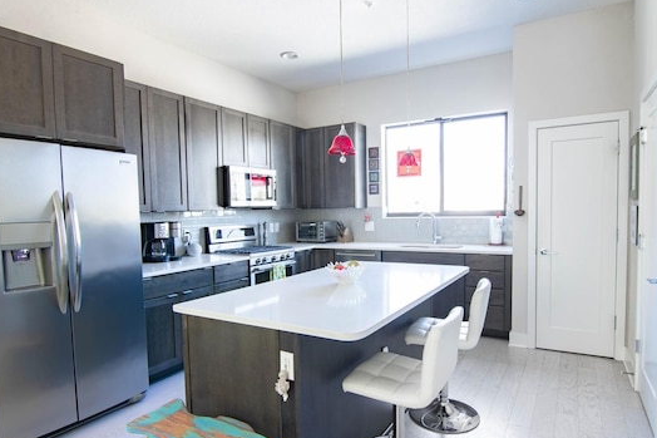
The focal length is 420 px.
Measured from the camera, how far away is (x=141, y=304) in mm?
2909

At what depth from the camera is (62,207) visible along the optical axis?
2437mm

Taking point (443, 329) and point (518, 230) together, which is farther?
point (518, 230)

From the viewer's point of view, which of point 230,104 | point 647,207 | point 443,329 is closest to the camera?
point 443,329

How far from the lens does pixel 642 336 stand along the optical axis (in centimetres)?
284

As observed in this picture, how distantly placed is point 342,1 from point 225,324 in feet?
8.78

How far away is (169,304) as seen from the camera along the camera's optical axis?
10.7 ft

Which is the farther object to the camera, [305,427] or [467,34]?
[467,34]

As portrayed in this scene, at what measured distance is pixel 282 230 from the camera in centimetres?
549

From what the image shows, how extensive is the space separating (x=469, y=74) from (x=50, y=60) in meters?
3.96

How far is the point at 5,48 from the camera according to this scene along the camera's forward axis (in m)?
2.35

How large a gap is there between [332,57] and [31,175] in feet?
10.4

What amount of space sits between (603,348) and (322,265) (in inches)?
114

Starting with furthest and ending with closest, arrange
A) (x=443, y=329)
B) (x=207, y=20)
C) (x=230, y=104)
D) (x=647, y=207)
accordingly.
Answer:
1. (x=230, y=104)
2. (x=207, y=20)
3. (x=647, y=207)
4. (x=443, y=329)

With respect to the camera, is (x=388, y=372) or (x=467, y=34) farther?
(x=467, y=34)

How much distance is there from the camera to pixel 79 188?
2562mm

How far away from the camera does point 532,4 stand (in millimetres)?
3467

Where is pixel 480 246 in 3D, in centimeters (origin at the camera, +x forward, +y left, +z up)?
(451, -165, -30)

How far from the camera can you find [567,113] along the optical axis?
3.69 metres

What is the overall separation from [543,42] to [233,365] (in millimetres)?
3765

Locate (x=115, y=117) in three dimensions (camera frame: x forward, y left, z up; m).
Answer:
(2.88, 1.46, 0.70)

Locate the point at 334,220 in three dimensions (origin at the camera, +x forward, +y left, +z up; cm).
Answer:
(564, -8, -2)

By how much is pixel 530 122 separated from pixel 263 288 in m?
2.92
